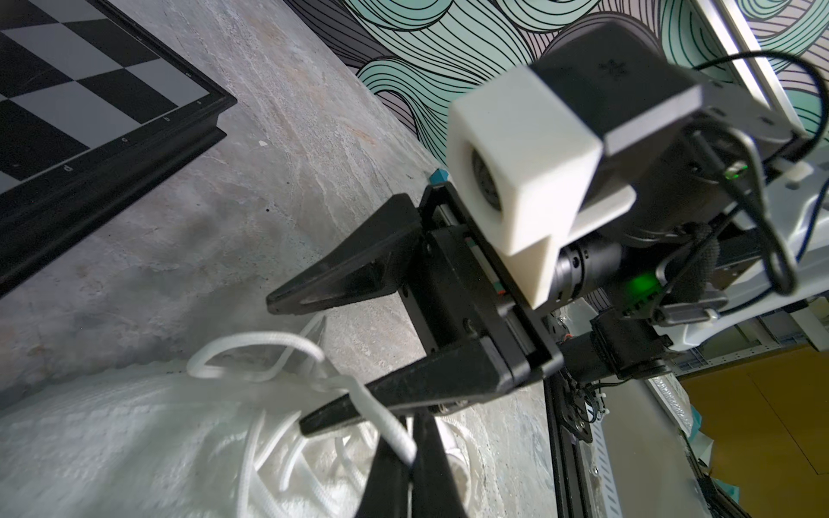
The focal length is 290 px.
pointing at the chessboard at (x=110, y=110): required horizontal and vertical move
1: left by 7 inches / up by 3 inches
2: right by 7 inches / down by 3 inches
3: right by 7 inches / up by 3 inches
4: left by 7 inches / down by 3 inches
-> 1
Tool tip moves 10 inches along its heading. Still short of the chessboard afterwards?
1: Yes
2: No
-> 2
